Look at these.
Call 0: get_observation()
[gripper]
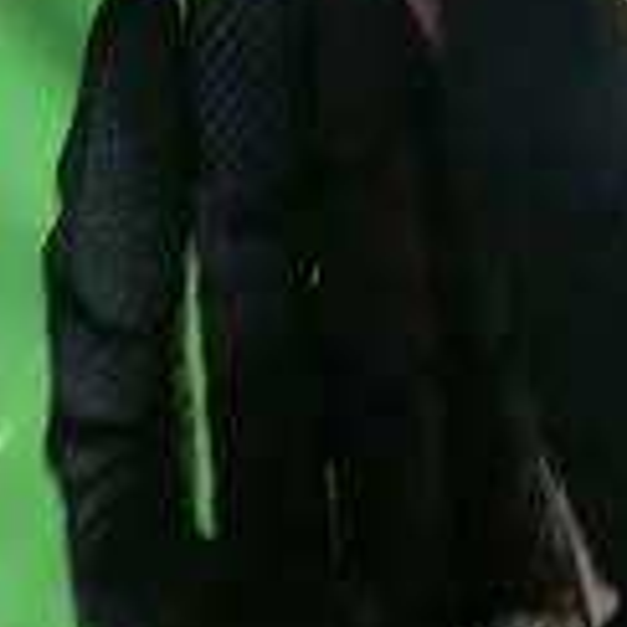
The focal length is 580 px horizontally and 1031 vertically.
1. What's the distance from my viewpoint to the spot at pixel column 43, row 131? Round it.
about 43 inches
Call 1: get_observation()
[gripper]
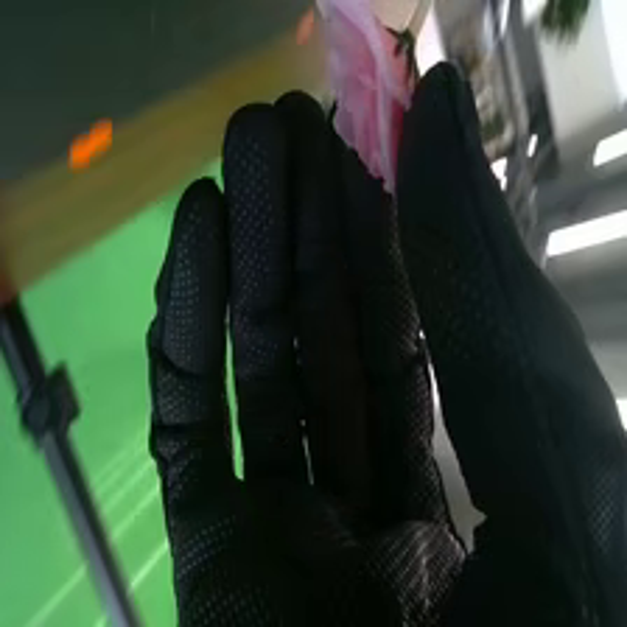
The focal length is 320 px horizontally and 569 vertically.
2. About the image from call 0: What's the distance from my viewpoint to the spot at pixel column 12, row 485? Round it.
about 42 inches
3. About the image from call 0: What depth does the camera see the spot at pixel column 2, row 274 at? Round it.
about 41 inches
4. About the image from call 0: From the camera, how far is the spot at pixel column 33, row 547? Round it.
about 43 inches
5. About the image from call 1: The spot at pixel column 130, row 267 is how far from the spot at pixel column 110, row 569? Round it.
about 31 inches
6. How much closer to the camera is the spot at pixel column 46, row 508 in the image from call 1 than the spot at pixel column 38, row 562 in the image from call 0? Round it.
8 inches
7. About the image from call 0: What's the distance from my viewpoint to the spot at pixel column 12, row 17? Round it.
about 41 inches
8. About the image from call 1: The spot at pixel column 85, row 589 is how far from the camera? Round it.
about 36 inches
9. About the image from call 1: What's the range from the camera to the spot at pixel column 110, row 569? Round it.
about 11 inches
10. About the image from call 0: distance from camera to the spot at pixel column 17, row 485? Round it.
about 42 inches
